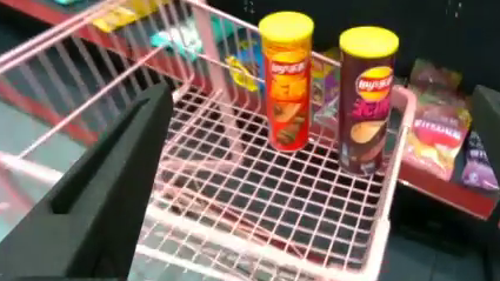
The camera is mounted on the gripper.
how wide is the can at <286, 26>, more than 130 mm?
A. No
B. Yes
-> A
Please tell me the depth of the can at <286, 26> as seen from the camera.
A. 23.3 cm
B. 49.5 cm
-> B
